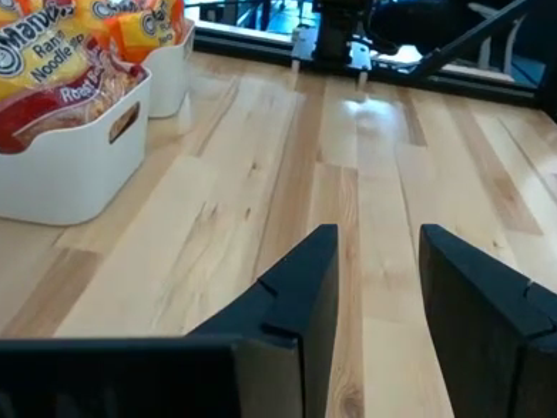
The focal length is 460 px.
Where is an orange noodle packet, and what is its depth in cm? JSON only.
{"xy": [26, 82], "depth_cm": 28.3}
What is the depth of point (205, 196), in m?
0.39
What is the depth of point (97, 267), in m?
0.30
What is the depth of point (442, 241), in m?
0.09
